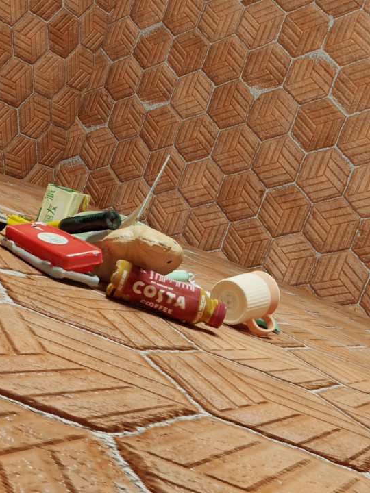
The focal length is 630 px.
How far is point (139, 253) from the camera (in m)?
0.934
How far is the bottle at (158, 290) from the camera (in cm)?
92.4
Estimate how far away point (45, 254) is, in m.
0.944
